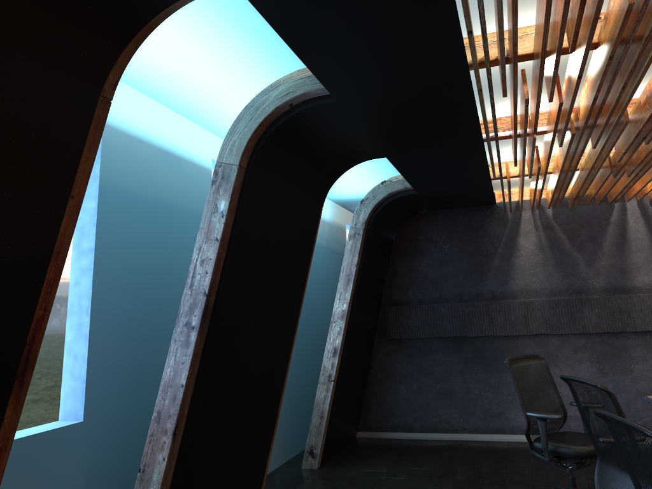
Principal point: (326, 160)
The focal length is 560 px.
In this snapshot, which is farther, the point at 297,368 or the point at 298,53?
the point at 297,368

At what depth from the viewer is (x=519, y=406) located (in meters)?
7.23

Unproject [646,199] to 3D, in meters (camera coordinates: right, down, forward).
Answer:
(4.22, 0.51, 7.34)

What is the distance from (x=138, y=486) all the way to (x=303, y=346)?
4.33m

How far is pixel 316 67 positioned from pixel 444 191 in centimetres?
392

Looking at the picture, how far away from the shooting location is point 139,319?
4.39m

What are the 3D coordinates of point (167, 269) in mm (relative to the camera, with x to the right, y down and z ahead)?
(-1370, 934, 4817)

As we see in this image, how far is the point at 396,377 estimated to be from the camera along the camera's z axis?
779cm

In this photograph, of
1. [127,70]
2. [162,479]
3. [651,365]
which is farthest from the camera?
[651,365]

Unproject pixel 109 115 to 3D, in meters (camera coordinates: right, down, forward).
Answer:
(-1.68, -0.35, 4.34)

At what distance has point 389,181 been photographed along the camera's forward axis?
6787 millimetres

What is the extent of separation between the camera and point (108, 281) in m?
4.10

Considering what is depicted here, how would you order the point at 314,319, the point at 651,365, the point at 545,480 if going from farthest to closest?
the point at 314,319 > the point at 651,365 > the point at 545,480

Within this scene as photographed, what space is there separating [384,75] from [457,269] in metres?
5.19

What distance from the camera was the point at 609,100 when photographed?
380 centimetres

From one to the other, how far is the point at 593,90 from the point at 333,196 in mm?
6089

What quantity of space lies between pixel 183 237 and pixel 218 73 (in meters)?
1.60

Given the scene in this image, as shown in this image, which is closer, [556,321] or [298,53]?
[298,53]

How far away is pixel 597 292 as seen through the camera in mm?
7264

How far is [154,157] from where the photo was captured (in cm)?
484

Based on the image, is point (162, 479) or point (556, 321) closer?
point (162, 479)

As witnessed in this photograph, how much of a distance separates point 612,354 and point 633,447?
218 inches

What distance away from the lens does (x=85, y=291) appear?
3.94m
